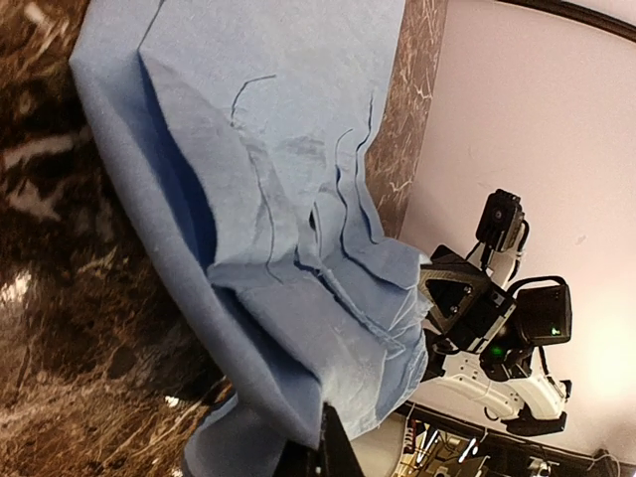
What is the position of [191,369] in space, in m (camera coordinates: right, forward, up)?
(-0.067, 0.177, -0.074)

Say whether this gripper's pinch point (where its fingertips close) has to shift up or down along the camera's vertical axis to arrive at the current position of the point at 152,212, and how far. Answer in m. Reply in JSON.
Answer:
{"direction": "up", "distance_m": 0.062}

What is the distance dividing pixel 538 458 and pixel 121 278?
974 mm

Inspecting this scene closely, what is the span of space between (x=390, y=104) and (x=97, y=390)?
1.236ft

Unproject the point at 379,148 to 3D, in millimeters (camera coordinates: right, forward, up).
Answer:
(78, 369, 102)

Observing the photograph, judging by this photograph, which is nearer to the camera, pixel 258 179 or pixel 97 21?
pixel 97 21

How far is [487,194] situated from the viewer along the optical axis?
25.56 inches

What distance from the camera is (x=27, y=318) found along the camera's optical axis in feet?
0.276

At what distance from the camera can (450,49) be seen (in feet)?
2.091

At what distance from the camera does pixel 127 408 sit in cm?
13.7

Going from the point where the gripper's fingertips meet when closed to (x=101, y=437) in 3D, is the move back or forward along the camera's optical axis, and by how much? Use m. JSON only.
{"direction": "forward", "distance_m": 0.030}

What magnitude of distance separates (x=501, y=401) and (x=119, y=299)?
57.8 cm

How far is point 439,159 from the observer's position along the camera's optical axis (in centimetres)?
67.9

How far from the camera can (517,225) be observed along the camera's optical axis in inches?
10.63

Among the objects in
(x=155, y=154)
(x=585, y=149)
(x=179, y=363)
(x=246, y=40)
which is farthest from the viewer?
(x=585, y=149)

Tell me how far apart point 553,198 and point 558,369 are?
391 millimetres

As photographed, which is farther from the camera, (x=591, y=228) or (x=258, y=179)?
(x=591, y=228)

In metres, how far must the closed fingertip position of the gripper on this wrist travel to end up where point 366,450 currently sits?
0.730

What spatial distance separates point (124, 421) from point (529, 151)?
2.529ft

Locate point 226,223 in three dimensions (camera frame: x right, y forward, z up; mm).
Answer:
(-32, 128, 6)

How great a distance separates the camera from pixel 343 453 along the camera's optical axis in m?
0.066

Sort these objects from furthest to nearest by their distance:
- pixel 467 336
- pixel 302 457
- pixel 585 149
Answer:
pixel 585 149 → pixel 467 336 → pixel 302 457

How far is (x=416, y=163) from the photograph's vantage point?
0.614m

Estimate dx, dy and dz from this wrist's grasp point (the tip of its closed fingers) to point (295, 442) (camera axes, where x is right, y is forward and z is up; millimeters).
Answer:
(-6, -21, 6)

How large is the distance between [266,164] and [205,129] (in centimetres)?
5.8

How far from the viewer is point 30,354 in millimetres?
86
